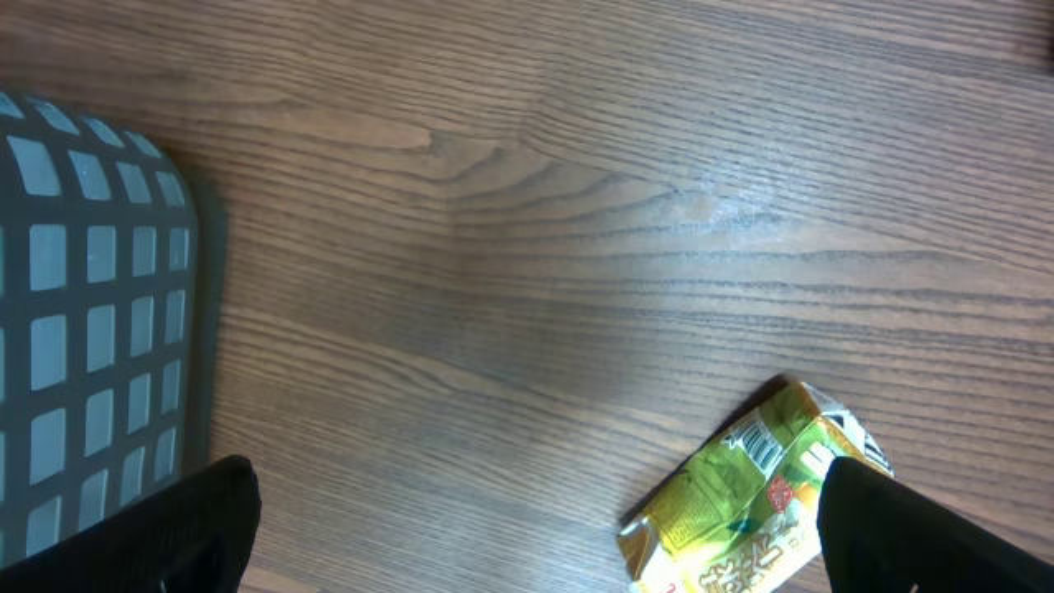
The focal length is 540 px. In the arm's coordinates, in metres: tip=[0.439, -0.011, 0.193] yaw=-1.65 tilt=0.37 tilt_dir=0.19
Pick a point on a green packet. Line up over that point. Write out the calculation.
Green packet: pixel (718, 537)
Spot straight below the gripper: (563, 322)
Offset right in the image: about 0.078 m
Offset up in the image: about -0.097 m
Image right, in the arm's axes = (cos(yaw), sin(yaw)) = (cos(-1.65), sin(-1.65)) = (-0.079, -0.997)
Image up, in the arm's axes = (-sin(yaw), cos(yaw)) = (0.997, -0.079)
Move = offset right * image right + offset up * image up = 0.078 * (-0.079, -0.997) + (-0.097) * (0.997, -0.079) = (-0.103, -0.070) m
New position = tip + move = (0.439, -0.011) + (-0.103, -0.070) = (0.336, -0.081) m
Distance to move = sqrt((-0.103)^2 + (-0.070)^2) = 0.125 m
Already lined up (within 0.02 m)? 0.125 >= 0.02, so no
